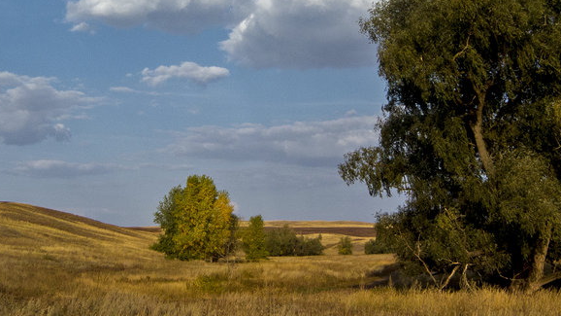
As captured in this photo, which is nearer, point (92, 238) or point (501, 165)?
point (501, 165)

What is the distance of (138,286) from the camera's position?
80.7 ft

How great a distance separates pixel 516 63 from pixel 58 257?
35408mm

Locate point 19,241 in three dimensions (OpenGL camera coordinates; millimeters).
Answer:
(-22525, -7200, -49249)

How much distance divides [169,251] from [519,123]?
2266 inches

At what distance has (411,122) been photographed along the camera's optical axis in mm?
19351

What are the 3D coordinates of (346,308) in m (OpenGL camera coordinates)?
(1.79, -4.01, -15.11)

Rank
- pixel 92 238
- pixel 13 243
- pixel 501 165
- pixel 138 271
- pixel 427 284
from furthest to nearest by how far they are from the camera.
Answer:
pixel 92 238, pixel 13 243, pixel 138 271, pixel 427 284, pixel 501 165

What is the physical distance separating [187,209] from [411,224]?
152 feet

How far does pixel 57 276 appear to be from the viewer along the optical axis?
27.7 meters

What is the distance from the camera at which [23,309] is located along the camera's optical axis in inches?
412

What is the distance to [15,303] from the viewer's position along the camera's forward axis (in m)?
12.0

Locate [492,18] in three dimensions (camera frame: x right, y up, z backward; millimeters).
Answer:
(6076, 3974, -15926)

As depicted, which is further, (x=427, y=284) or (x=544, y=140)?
(x=427, y=284)

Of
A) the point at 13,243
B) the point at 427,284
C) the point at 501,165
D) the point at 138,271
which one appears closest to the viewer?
the point at 501,165

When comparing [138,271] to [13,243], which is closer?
[138,271]

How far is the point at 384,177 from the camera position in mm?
19077

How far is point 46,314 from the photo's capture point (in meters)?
10.5

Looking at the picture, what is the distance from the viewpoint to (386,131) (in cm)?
2007

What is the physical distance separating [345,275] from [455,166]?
20.5 metres

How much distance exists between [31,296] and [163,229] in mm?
62872

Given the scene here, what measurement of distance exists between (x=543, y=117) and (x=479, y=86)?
2042 mm

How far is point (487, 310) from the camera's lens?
1220cm
